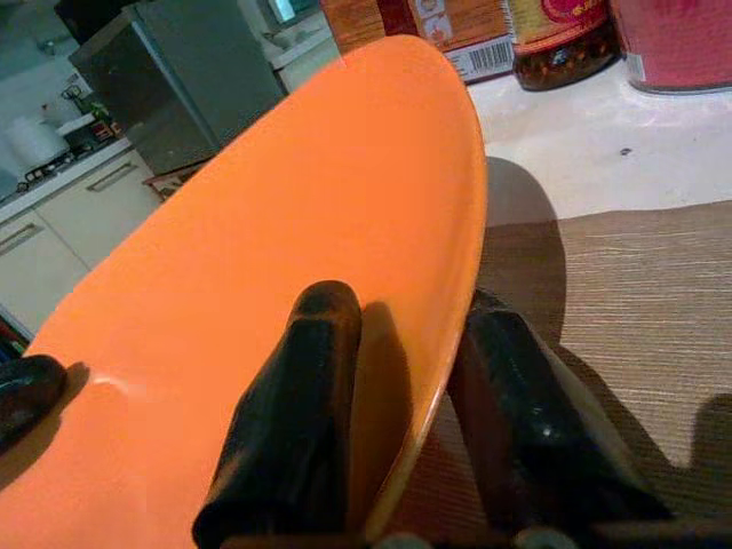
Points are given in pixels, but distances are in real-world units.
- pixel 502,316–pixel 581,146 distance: 170 mm
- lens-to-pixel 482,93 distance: 345 mm
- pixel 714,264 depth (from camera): 123 mm
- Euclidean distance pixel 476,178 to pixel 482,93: 275 mm
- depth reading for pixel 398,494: 66 mm
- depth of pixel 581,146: 216 mm
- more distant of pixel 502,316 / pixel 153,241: Pixel 153,241
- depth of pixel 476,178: 102 mm
